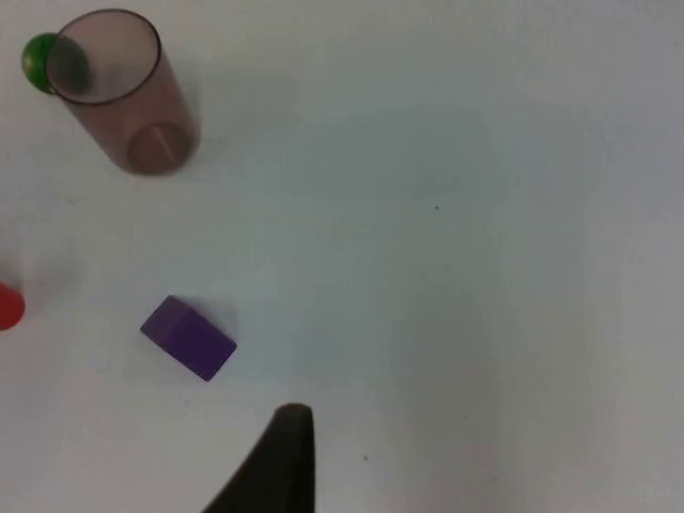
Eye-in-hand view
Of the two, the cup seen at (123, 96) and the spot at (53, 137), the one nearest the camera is the cup seen at (123, 96).
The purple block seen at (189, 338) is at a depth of three hundred eighty-four millimetres.
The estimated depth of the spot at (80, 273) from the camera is four hundred thirty-five millimetres.
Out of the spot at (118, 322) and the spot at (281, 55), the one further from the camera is the spot at (281, 55).
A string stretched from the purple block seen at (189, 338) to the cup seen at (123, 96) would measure one hundred forty-two millimetres.
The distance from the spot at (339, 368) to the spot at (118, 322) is one hundred forty-six millimetres.
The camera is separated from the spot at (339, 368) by three hundred ninety-nine millimetres.
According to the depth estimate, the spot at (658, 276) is four hundred eight millimetres from the camera.
